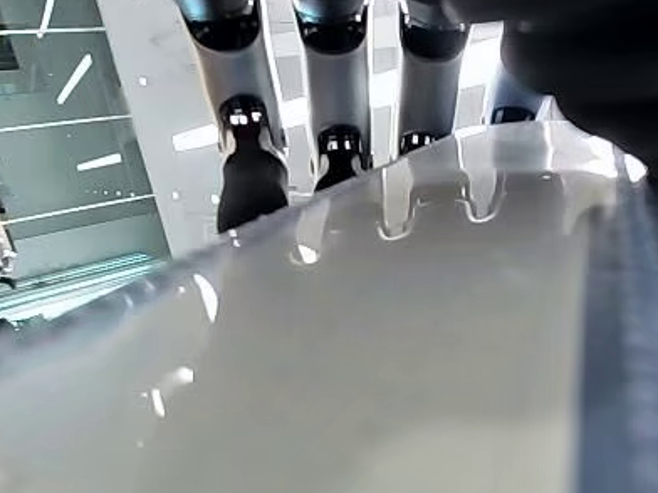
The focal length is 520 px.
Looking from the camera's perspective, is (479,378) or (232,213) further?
(232,213)

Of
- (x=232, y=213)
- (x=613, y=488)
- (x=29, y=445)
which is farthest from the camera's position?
(x=232, y=213)

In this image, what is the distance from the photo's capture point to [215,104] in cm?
13.6

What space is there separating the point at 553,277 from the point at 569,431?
3.1 centimetres

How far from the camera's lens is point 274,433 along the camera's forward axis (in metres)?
0.075

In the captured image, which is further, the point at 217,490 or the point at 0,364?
the point at 0,364

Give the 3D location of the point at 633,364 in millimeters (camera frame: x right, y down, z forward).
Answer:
(42, 16, 67)

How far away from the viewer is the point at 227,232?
11.9 centimetres

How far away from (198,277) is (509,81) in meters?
0.084

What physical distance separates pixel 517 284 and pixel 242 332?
47 millimetres

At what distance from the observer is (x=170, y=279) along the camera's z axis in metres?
0.100

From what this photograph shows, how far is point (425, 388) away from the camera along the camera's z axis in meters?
0.077

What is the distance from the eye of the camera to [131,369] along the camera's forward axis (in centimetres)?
8.4

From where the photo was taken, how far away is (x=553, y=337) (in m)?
0.078

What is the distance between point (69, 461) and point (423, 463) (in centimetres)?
4.8

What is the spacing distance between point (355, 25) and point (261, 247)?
59 mm

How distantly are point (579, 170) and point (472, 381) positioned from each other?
0.180 ft

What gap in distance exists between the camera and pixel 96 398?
81 mm

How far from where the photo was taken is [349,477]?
7.0 centimetres

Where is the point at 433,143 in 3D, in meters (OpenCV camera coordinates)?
(0.028, -0.027, 0.136)

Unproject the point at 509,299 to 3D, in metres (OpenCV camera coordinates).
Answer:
(0.030, 0.009, 0.085)

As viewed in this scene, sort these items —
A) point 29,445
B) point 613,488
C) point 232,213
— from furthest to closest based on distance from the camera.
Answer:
1. point 232,213
2. point 29,445
3. point 613,488
